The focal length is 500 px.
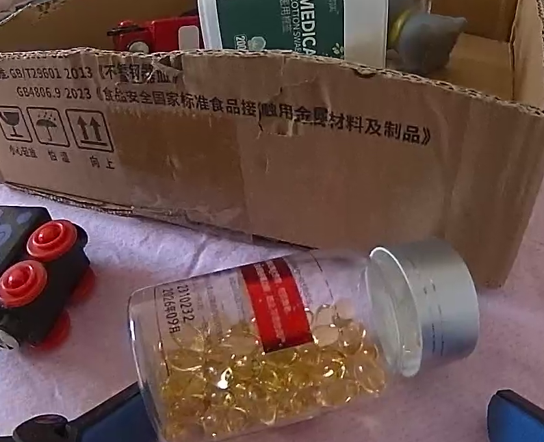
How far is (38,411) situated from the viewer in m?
0.151

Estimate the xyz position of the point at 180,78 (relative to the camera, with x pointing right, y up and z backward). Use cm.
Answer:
(-3.0, 4.6, -15.9)

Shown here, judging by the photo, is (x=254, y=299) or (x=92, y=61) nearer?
(x=254, y=299)

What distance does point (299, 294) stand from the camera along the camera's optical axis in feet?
0.399

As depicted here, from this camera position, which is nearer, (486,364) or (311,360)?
(311,360)

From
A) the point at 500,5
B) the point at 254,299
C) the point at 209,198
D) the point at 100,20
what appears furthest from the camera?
the point at 500,5

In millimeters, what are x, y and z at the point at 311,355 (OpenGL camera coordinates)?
(9, -33, -121)

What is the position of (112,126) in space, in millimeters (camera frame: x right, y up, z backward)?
(-61, 36, -185)

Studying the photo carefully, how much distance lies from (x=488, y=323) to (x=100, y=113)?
161 millimetres

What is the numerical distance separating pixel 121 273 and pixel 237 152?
0.067 meters

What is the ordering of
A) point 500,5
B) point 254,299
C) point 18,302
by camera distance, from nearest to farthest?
1. point 254,299
2. point 18,302
3. point 500,5

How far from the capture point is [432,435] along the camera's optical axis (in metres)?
0.137

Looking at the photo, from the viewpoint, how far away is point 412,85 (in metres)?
0.132

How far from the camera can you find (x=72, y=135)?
197 mm

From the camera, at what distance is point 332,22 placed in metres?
0.214

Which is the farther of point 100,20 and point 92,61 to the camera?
point 100,20

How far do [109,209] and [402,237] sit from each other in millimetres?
128

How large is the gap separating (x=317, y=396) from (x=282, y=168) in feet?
0.252

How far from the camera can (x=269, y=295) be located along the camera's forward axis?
0.397 ft

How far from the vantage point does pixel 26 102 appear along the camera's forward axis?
0.194 metres

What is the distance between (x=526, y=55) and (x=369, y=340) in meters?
0.172

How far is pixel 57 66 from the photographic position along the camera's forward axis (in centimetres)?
17.4

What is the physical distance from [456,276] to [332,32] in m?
0.133
